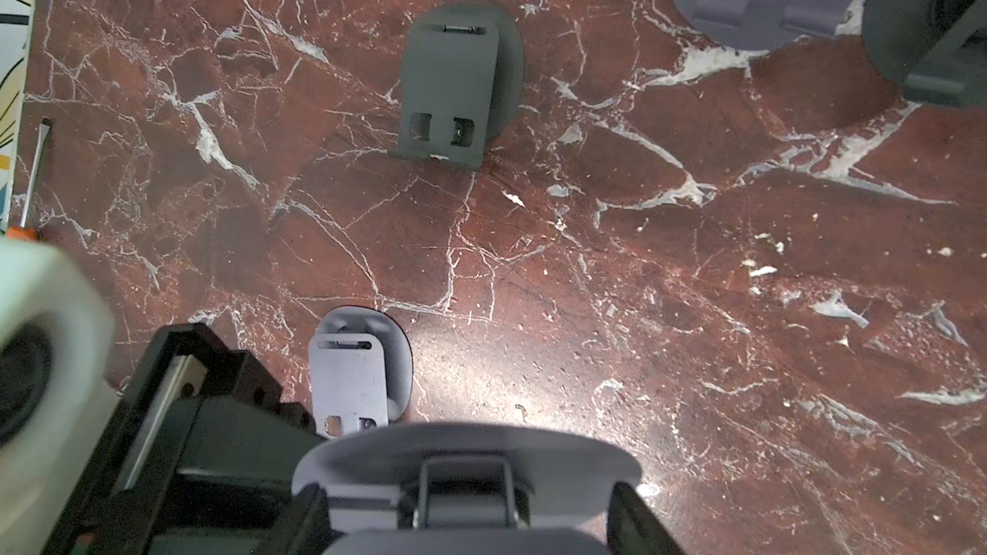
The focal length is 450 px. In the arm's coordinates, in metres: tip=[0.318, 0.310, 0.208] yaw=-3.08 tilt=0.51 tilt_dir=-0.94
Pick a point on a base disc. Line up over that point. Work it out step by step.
Base disc: pixel (464, 452)
Going straight down, the gripper lands at: (466, 507)
Offset right in the picture: about 0.001 m
Offset up in the picture: about 0.011 m
Picture right, in the arm's axes = (cos(yaw), sin(yaw)) = (cos(-3.08), sin(-3.08)) = (-0.998, -0.062)
Picture up, in the arm's axes = (-sin(yaw), cos(yaw)) = (0.062, -0.998)
Move = offset right * picture right + offset up * picture up = 0.001 * (-0.998, -0.062) + 0.011 * (0.062, -0.998) = (0.000, -0.011) m
New position = tip + move = (0.318, 0.310) + (0.000, -0.011) = (0.318, 0.299) m
Length of the move = sqrt(0.000^2 + (-0.011)^2) = 0.011 m
Lined up before moving (within 0.02 m)? 0.011 < 0.02, so yes
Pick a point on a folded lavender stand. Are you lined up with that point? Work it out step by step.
Folded lavender stand: pixel (358, 382)
Going straight down, the gripper lands at: (466, 507)
Offset right in the picture: about -0.132 m
Offset up in the picture: about -0.043 m (measured parallel to the ground, though from here the point appears above the landing spot)
Picture right, in the arm's axes = (cos(yaw), sin(yaw)) = (cos(-3.08), sin(-3.08)) = (-0.998, -0.062)
Picture up, in the arm's axes = (-sin(yaw), cos(yaw)) = (0.062, -0.998)
Move = offset right * picture right + offset up * picture up = -0.132 * (-0.998, -0.062) + (-0.043) * (0.062, -0.998) = (0.129, 0.051) m
New position = tip + move = (0.318, 0.310) + (0.129, 0.051) = (0.447, 0.361) m
Length of the move = sqrt(0.129^2 + 0.051^2) = 0.139 m
Lined up (within 0.02 m)? 0.139 >= 0.02, so no
